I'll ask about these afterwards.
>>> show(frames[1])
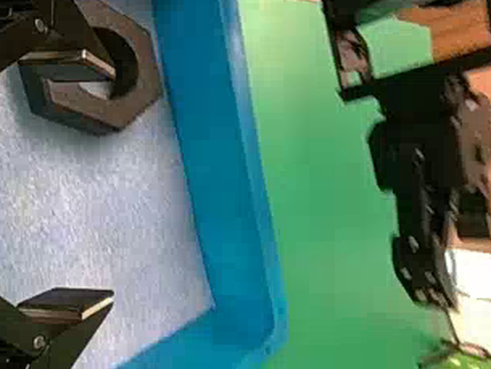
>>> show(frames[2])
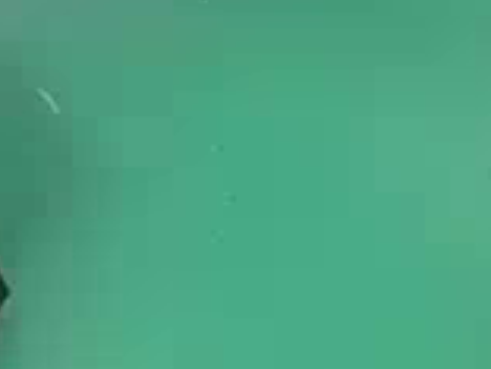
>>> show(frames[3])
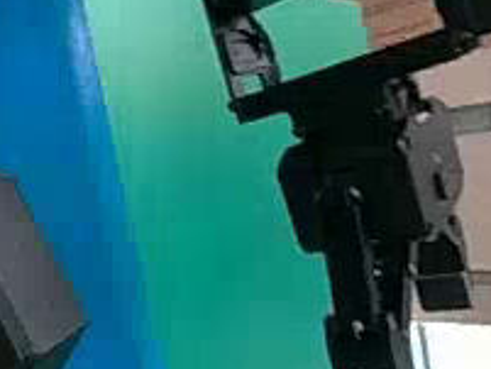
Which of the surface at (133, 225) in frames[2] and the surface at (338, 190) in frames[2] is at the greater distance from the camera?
The surface at (338, 190) in frames[2], I'd say.
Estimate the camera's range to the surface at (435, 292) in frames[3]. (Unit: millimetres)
301 millimetres or so.
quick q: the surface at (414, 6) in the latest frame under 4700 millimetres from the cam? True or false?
true
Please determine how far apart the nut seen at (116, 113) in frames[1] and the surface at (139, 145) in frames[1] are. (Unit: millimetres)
Roughly 49 millimetres.
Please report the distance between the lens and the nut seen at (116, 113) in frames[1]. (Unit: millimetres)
It's 284 millimetres away.
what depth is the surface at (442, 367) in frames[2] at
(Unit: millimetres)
I'd estimate 267 millimetres.
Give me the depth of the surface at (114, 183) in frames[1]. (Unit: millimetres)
Estimated at 311 millimetres.
